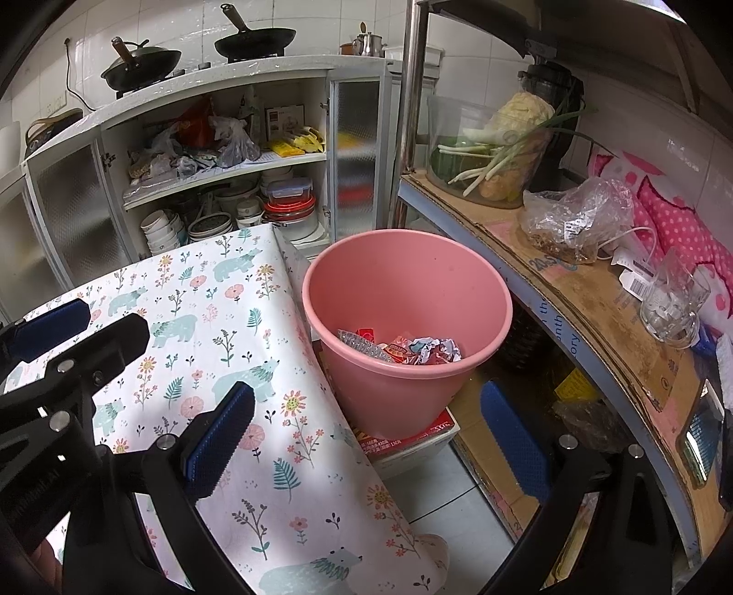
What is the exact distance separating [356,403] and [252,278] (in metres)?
0.188

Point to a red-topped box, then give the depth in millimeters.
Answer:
[408, 443], 404 millimeters

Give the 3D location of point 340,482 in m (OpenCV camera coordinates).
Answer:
(-0.018, 0.117, 0.155)

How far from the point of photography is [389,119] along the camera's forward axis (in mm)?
499

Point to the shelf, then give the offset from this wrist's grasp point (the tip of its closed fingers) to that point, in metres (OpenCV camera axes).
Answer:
(591, 293), offset (0.258, -0.046, 0.124)

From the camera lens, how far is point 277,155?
36.04 inches

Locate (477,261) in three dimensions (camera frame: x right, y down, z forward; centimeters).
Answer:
(13.9, -5.1, 33.8)

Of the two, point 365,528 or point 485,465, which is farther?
point 485,465

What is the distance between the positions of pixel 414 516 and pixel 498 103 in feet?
3.614

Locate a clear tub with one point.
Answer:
[485, 155]

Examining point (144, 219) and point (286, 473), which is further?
point (144, 219)

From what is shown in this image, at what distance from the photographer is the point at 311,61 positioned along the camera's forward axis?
1.970 feet

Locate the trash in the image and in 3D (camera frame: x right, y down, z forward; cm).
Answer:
(412, 350), at (6.1, 6.8, 38.3)

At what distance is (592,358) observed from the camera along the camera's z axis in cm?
22.4

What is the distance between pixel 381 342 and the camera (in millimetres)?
433

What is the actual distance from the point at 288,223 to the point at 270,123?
19.98 inches

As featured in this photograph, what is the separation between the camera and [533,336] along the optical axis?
570mm

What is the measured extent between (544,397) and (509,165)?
51.4 cm

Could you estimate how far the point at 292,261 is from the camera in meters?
0.411

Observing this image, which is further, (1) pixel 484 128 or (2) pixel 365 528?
(1) pixel 484 128

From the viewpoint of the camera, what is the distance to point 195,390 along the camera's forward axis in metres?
0.204
